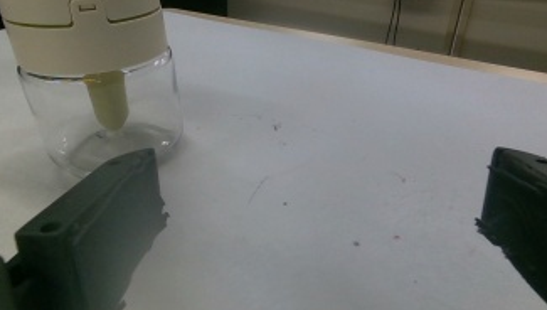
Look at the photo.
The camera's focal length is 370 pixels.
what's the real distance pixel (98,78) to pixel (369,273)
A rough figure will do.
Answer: about 171 millimetres
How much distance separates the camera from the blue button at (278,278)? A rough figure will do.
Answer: not found
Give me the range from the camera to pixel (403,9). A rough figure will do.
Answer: about 1412 millimetres
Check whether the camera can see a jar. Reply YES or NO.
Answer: YES
